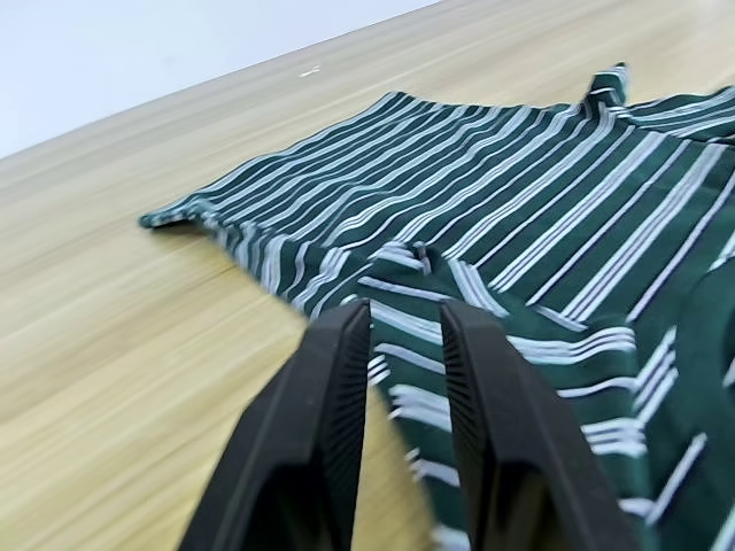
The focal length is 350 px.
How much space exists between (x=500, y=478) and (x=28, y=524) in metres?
0.20

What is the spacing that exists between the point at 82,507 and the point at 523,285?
0.746ft

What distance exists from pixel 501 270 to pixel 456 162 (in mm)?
127

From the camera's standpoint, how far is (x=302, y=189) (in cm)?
28.7

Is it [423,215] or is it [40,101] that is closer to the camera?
[423,215]

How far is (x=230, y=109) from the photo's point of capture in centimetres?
48.0

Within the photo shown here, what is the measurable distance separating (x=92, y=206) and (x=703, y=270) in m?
0.47

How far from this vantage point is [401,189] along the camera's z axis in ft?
0.86

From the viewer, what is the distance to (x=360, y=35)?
0.65 meters

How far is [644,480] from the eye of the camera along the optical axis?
0.400ft

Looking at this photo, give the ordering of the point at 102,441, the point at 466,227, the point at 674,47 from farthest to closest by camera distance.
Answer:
1. the point at 674,47
2. the point at 466,227
3. the point at 102,441

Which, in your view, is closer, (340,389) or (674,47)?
(340,389)

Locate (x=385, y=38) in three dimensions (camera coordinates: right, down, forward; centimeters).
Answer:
(1.7, -44.0, 60.2)

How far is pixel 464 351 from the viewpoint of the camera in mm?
70

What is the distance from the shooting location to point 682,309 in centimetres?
16.3

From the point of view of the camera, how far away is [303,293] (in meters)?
0.20

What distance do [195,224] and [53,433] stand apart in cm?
17.0

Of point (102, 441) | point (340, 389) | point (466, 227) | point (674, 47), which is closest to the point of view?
point (340, 389)

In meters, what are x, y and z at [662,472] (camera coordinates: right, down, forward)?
(0.102, 0.064, 0.123)

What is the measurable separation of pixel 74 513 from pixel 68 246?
23.3cm

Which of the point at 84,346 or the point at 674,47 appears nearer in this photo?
the point at 84,346

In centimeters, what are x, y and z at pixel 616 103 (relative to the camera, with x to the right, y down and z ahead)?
(19.6, -15.4, 28.3)

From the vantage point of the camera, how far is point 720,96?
0.28m
